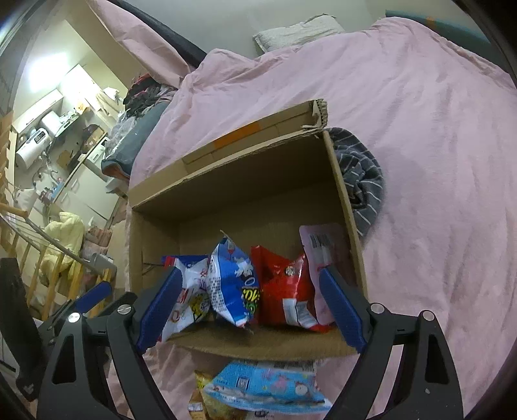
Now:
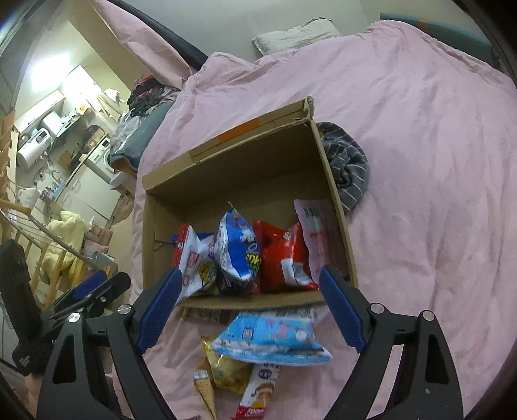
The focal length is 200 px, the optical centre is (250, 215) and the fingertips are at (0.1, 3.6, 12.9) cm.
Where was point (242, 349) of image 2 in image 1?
[237, 397]
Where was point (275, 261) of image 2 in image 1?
[276, 298]
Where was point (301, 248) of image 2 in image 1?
[306, 284]
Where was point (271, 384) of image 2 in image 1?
out of view
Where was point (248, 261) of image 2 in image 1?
[244, 299]
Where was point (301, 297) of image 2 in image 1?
[304, 349]
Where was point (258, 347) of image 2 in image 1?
[253, 397]
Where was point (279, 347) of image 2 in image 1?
[276, 399]
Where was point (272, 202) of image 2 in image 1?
[275, 224]
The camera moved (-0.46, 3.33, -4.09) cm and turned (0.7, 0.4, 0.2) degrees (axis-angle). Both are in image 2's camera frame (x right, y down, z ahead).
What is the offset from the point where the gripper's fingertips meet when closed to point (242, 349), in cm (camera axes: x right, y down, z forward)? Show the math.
Match in image 1: (237, 397)
Lens distortion: too large to triangulate
Depth by eye: about 15.8 cm
Right of the camera: about -0.7 cm
Down from the camera: about 12.7 cm
From the fingertips = (right, down, depth) - fingertips = (-0.7, 12.7, 15.8) - (0.1, 3.6, 12.9) = (-0.8, 9.1, 2.9) cm
Between the fingers? no
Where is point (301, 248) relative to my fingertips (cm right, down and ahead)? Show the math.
Match in image 1: (306, 284)
Lens distortion: too large to triangulate
Depth by eye: about 22.6 cm
Right of the camera: about 6.0 cm
Down from the camera: about 3.9 cm
From the fingertips = (right, down, depth) - fingertips = (6.0, 3.9, 22.6) - (0.1, 3.6, 12.9) = (5.9, 0.3, 9.7) cm
Between the fingers? no
